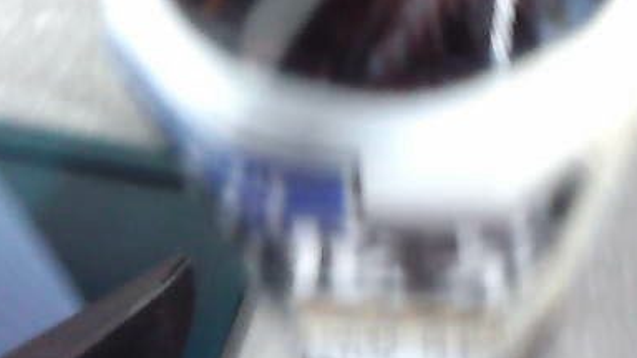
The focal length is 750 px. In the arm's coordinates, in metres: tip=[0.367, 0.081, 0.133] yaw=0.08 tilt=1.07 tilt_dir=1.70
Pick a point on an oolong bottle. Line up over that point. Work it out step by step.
Oolong bottle: pixel (395, 2)
Where the gripper would land: (435, 278)
Error right in the image: about 0.002 m
Error up in the image: about -0.011 m (measured in the arm's xy plane; from this camera angle, the point appears above the landing spot)
Image right, in the arm's axes = (cos(yaw), sin(yaw)) = (cos(0.08), sin(0.08)) = (0.997, 0.080)
Image up, in the arm's axes = (-sin(yaw), cos(yaw)) = (-0.080, 0.997)
Move = error right * image right + error up * image up = 0.002 * (0.997, 0.080) + (-0.011) * (-0.080, 0.997) = (0.003, -0.011) m
Target = tip + move = (0.367, 0.081) + (0.003, -0.011) = (0.370, 0.070) m
Length of the move = sqrt(0.003^2 + (-0.011)^2) = 0.011 m
Lined up to begin with (within 0.02 m)? 0.011 < 0.02, so yes
